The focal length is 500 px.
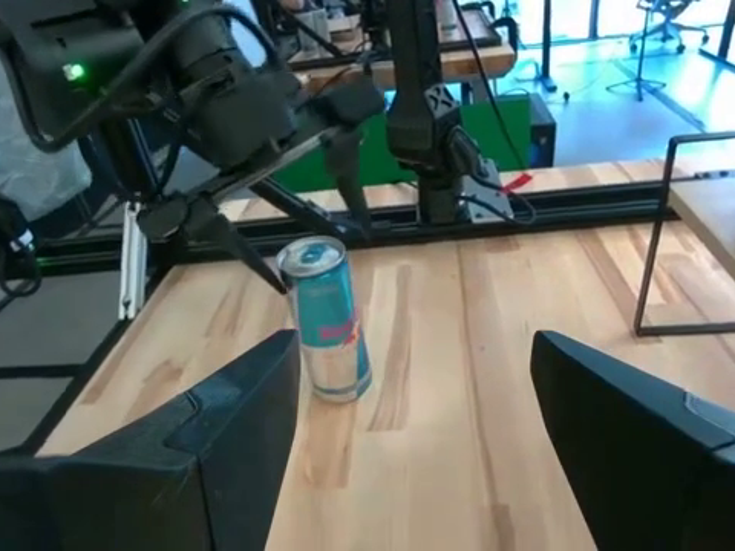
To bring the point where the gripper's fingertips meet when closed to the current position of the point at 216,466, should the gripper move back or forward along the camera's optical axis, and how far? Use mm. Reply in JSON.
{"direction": "back", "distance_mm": 46}

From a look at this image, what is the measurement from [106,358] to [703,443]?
0.569 meters

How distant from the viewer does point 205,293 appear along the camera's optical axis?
0.606 m

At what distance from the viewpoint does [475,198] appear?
24.40 inches

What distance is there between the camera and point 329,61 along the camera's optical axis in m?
1.745

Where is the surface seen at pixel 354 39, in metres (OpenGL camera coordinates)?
(-0.043, 0.812, -1.708)

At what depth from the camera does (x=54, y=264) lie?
71.2 cm

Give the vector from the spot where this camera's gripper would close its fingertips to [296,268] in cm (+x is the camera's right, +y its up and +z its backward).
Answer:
(-6.2, 2.4, -23.8)

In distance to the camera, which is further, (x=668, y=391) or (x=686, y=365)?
(x=686, y=365)

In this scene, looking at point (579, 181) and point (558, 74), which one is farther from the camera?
point (558, 74)

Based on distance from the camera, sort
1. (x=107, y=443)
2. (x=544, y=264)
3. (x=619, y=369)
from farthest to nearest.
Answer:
(x=544, y=264), (x=619, y=369), (x=107, y=443)

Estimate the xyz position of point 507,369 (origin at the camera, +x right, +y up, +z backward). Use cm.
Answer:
(12.1, -8.1, -42.5)

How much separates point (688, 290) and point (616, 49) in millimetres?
4765

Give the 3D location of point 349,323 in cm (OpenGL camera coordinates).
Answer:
(-1.3, -3.7, -38.0)

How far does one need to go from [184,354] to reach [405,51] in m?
0.381

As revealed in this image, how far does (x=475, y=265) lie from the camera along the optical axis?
56.4 centimetres

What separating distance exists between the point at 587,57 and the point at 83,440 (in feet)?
16.064

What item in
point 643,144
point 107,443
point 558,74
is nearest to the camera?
point 107,443

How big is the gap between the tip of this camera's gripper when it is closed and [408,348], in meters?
0.363

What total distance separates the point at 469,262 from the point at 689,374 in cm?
25.0

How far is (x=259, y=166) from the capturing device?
0.334 meters

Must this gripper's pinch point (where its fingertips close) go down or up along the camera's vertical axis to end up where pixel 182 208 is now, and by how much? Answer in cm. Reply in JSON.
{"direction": "up", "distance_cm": 6.1}

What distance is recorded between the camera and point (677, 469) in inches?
2.45

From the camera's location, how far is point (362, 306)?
0.535 metres

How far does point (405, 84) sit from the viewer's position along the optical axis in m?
0.517

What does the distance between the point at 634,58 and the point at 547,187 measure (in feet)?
14.194
